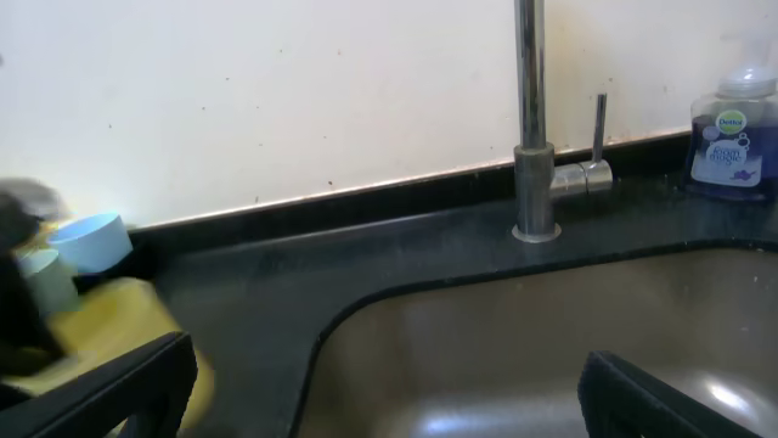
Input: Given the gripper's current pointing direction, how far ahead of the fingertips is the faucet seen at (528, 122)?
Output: 29.9 centimeters.
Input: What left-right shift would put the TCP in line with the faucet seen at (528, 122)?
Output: Right 12.4 centimeters.
